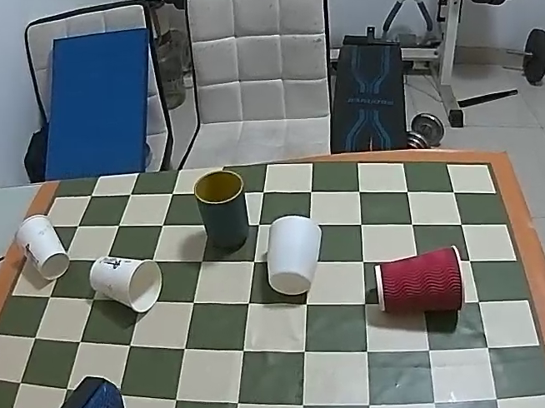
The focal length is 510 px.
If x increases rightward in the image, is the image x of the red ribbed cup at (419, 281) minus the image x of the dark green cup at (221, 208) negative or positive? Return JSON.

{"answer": "positive"}

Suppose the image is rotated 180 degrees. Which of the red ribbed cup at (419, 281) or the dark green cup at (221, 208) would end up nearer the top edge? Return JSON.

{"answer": "the red ribbed cup"}

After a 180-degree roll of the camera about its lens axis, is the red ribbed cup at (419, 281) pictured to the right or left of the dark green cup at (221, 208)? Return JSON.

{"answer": "left"}

